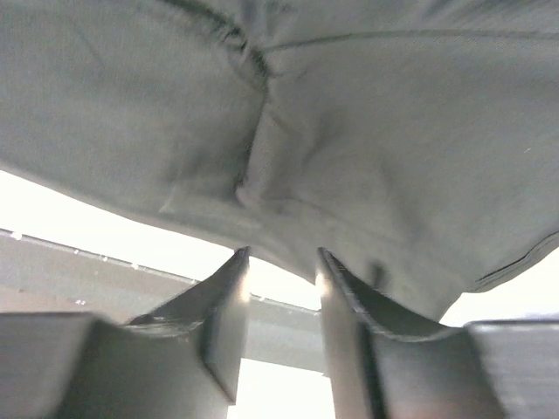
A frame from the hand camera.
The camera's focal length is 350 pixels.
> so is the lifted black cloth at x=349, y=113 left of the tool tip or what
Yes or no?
No
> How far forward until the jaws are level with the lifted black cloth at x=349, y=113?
39 millimetres.
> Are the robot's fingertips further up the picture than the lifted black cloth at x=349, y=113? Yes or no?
No.
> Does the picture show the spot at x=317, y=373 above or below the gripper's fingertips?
Below.
